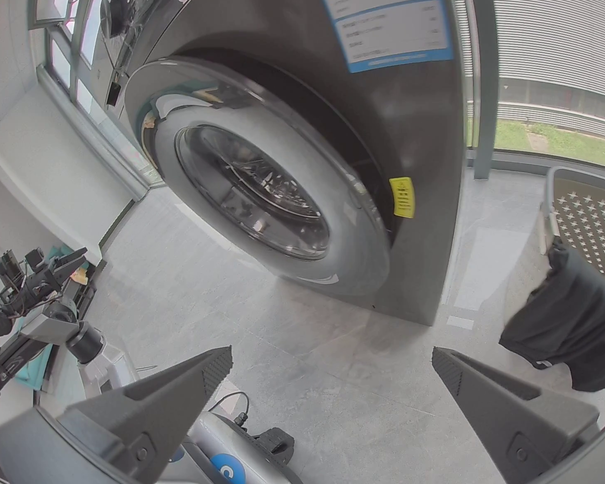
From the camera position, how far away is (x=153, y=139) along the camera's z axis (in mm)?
289

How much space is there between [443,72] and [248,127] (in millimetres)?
150

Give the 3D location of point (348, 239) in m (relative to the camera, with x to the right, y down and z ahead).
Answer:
(0.052, -0.003, 0.243)

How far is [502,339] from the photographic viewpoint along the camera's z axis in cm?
29.2

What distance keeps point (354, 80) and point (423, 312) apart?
18.68 inches

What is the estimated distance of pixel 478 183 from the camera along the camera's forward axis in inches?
26.57

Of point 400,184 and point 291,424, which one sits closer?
point 400,184

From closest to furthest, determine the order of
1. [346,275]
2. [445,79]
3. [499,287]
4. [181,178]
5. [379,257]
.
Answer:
[445,79], [379,257], [346,275], [181,178], [499,287]

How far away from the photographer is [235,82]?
0.12 metres

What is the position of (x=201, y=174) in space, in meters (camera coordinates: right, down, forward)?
(-0.203, -0.133, 0.401)

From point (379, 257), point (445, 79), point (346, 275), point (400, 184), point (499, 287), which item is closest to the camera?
point (445, 79)

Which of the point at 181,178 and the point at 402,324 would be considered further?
the point at 402,324

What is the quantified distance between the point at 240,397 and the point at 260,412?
0.310 ft

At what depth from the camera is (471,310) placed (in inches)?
18.42

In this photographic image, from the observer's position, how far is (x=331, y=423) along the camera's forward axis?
0.47 metres

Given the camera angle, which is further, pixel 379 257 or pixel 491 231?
pixel 491 231

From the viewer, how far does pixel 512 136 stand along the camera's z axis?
0.58 meters

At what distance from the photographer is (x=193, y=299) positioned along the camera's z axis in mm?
1019

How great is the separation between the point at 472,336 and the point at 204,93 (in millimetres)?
698

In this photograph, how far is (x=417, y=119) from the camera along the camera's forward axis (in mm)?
125

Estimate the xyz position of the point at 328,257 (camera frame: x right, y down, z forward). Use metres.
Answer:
(0.041, 0.024, 0.334)

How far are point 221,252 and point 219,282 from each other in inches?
7.43

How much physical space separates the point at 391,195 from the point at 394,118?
0.08 metres
